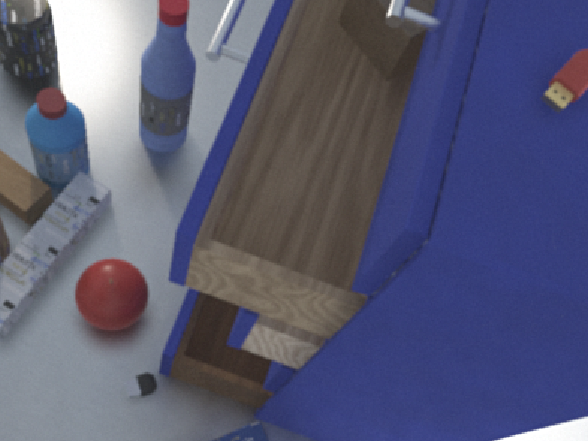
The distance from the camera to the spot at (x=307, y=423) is 27.5 inches.
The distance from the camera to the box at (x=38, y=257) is 29.1 inches.
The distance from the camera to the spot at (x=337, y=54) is 23.8 inches.
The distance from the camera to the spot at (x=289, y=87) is 22.7 inches.
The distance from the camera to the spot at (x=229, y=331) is 30.6 inches.
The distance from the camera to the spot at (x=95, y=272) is 28.0 inches.
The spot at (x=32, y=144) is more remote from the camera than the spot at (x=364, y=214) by 8.0 inches.
